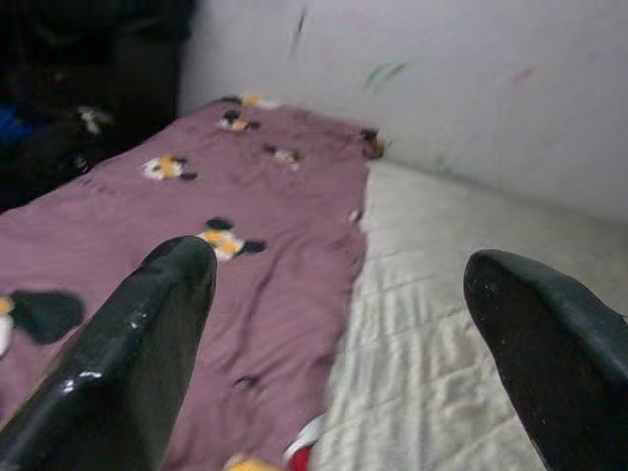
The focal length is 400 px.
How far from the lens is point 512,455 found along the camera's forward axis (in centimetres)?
50.6

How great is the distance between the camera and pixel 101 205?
2.453 ft

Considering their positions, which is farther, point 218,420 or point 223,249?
point 223,249

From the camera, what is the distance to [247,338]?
53.7 cm

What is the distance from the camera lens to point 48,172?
102.9cm

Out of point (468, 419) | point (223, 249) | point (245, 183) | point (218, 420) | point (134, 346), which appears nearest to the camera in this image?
point (134, 346)

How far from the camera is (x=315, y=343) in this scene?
1.779 ft

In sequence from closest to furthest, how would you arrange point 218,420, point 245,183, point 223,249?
point 218,420 < point 223,249 < point 245,183

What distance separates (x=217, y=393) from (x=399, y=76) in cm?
114.7

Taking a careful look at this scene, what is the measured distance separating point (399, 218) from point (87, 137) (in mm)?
883

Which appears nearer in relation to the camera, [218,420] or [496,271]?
[496,271]

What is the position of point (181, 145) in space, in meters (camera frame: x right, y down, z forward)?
(-0.345, -0.231, 1.023)

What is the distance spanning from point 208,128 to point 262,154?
0.195 metres

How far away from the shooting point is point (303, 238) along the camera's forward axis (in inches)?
31.07

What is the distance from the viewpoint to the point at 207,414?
404mm

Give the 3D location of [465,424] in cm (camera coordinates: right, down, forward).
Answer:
(19.9, 25.0, 53.1)

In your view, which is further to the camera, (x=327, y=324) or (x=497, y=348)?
(x=327, y=324)

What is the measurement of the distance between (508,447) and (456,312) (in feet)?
0.852

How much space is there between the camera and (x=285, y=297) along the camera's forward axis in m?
0.628

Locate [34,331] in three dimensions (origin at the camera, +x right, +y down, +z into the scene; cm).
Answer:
(-33.2, 11.2, 47.2)

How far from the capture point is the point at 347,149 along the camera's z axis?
1268 mm
